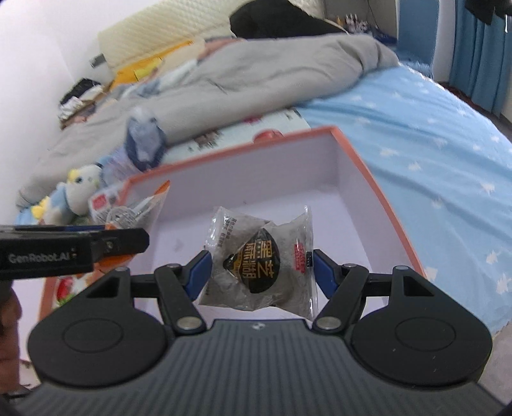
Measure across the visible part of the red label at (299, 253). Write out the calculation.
Physical size ≈ 1.6 cm
Edges: (299, 242), (300, 271)
Apparent size = √((300 − 299)² + (271 − 242)²) = 29 px
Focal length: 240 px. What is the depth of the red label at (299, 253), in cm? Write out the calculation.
Distance from the camera = focal length × physical size / apparent size = 240 × 1.6 / 29 = 13.2 cm
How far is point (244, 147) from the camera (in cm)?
33.1
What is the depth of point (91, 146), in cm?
61.5
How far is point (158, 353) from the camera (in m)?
0.04
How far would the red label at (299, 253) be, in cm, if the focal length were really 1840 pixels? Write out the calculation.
Distance from the camera = focal length × physical size / apparent size = 1840 × 1.6 / 29 = 101.5 cm
